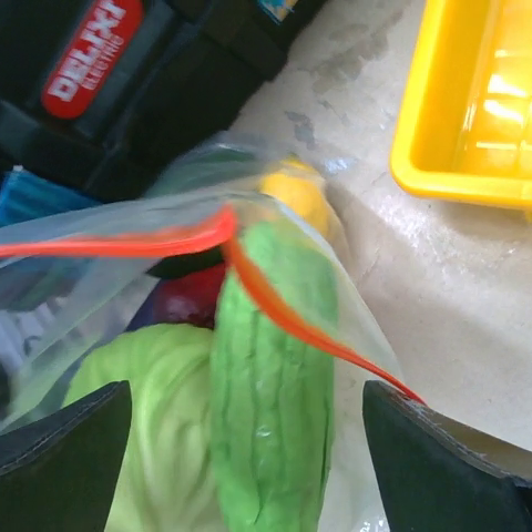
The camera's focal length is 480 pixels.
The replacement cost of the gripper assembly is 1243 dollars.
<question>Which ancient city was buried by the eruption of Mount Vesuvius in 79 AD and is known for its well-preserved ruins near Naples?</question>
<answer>The ancient city was Pompeii.</answer>
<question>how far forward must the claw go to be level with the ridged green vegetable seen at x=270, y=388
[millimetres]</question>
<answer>6 mm</answer>
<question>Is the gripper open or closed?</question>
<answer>It is open.</answer>
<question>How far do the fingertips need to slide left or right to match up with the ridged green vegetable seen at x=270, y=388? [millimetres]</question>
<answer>9 mm to the right</answer>
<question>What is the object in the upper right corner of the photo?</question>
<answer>It is a yellow plastic tray or bin.</answer>
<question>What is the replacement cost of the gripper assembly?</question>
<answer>The replacement cost of the gripper assembly is 1243 dollars.</answer>
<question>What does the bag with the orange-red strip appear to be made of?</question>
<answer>It appears to be made of clear, flexible plastic.</answer>
